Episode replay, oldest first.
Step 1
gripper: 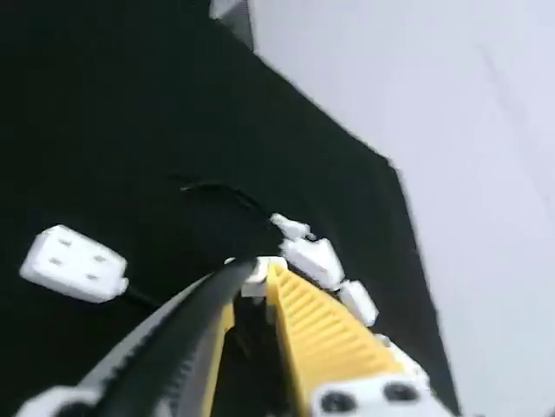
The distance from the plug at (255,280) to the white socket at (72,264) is 14.7 cm.
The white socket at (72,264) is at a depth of 23.1 cm.
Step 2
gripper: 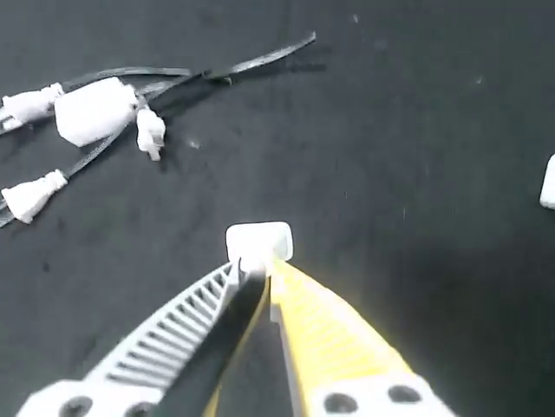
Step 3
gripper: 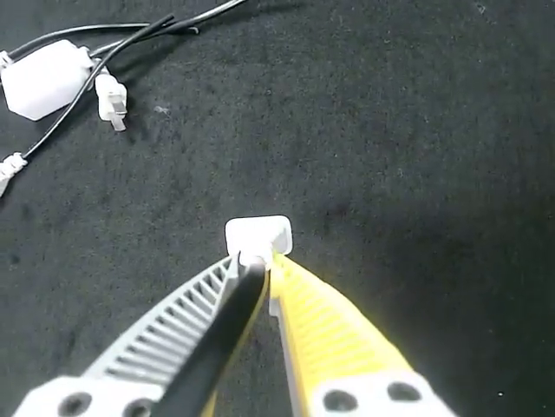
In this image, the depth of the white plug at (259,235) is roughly 14.1 cm.
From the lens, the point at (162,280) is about 21.8 cm away.
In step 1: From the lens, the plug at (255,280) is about 13.3 cm away.
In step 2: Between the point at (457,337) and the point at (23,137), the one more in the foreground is the point at (457,337).
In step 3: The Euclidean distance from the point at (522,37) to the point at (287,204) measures 15.1 cm.
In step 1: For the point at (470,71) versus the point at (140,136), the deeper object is the point at (470,71).
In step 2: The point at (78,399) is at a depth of 7.1 cm.
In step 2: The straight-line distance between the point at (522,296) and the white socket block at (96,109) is 28.2 cm.
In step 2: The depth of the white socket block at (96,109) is 27.0 cm.
